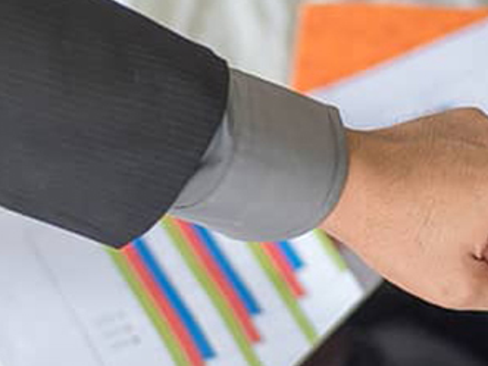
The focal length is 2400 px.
### How far from the camera would you say the paper at (441, 74) is? Give it in centimeters. Digits only.
163

### How far from the camera would you say the shirt cuff at (268, 165) is? Give it in centimeters. Digits only.
135

### How far from the camera would you say the spot at pixel (440, 256) is? Give it in centimeters. Digits only.
138

### How far from the camera would you say the spot at pixel (213, 268) is? Give it in centimeters. Digits only.
150

### How far from the camera would you say the spot at pixel (319, 166) is? Give it in centimeters. Digits only.
136

### How far from the camera would you say the spot at pixel (106, 96) is? Give it in centimeters. Digits only.
128

